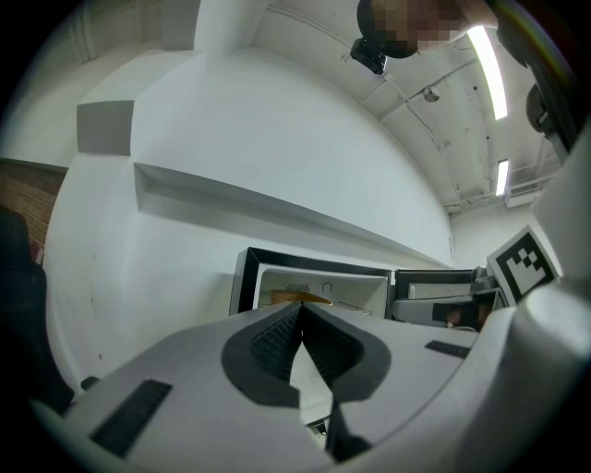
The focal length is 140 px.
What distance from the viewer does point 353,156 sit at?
843 mm

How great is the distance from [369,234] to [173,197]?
42.87 inches

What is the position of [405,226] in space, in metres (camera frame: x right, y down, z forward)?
(0.979, -0.074, 1.073)

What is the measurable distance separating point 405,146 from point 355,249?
6.627 ft

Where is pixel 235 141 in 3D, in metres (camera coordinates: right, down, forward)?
(-0.259, -0.389, 0.489)

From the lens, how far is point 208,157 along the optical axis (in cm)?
43.5

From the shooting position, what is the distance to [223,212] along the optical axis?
580mm

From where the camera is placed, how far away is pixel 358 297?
42.8 cm

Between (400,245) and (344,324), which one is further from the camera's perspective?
(400,245)

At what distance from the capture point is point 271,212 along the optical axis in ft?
2.25

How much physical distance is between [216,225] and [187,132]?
417mm

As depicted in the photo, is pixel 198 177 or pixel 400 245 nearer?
pixel 198 177

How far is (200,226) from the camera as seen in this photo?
528mm

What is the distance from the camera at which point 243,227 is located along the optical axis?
0.61 metres

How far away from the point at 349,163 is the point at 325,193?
0.35 m

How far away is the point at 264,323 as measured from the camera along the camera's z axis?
0.234 ft

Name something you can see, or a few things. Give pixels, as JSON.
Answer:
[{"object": "container", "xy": [297, 297]}]
